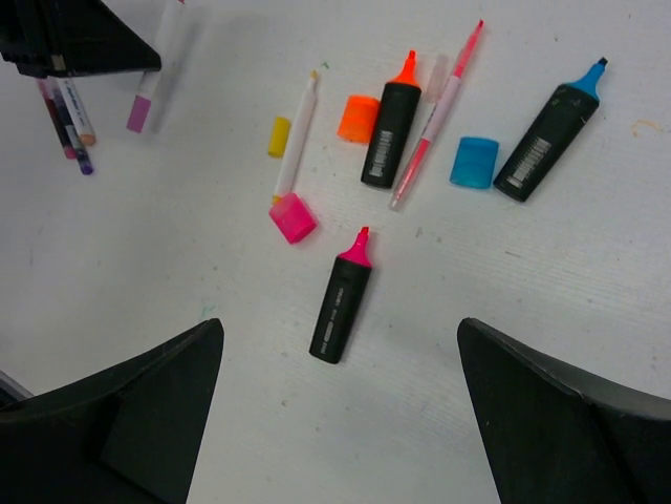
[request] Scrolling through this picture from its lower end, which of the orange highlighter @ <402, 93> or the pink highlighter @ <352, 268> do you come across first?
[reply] The pink highlighter.
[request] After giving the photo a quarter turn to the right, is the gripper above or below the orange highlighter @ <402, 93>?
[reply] Above.
